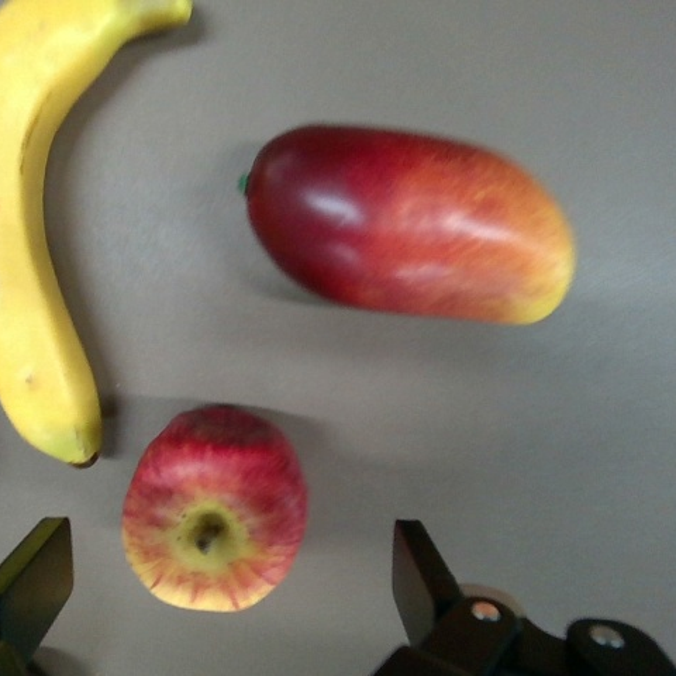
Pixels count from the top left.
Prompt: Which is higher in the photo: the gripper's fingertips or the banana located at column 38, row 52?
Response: The banana located at column 38, row 52.

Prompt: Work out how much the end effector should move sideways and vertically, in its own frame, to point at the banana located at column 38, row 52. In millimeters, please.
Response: 70mm to the left, then 162mm up.

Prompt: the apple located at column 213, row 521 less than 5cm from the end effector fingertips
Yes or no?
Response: Yes.

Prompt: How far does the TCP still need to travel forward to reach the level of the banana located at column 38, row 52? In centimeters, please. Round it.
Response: 4cm.

